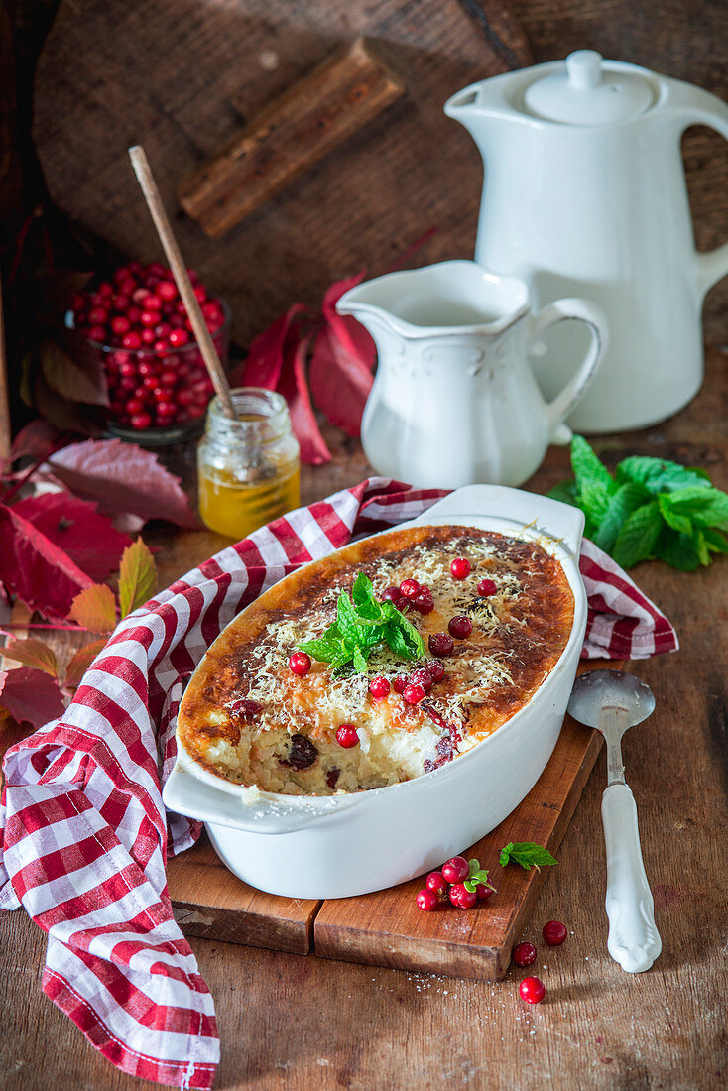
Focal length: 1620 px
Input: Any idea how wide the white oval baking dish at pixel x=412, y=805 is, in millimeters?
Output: Around 139 mm.
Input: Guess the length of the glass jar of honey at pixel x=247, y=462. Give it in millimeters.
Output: Around 86 mm.
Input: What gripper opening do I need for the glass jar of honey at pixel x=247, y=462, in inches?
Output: Around 2.2 in.
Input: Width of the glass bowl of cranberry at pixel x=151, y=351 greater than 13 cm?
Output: Nope.
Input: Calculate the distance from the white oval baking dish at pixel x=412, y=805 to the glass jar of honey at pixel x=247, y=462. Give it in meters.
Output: Around 0.286 m.
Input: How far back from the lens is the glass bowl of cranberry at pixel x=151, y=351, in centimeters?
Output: Around 95.2 cm.
